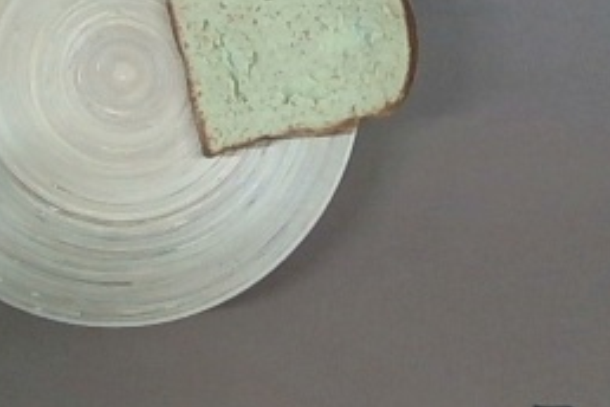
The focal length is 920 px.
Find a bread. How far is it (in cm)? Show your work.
Position in the image: (296, 36)
Opposite edges: (185, 65), (413, 20)
Span in pixels = √((413 − 185)² + (65 − 20)²) = 232 px
Real span ≈ 13.9 cm
Depth = focal length × real span / span in pixels = 920 × 13.9 / 232 = 55.1 cm
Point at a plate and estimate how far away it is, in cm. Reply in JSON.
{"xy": [22, 93], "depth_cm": 57.2}
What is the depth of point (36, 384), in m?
0.606
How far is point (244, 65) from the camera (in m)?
0.540
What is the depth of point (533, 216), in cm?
59.4
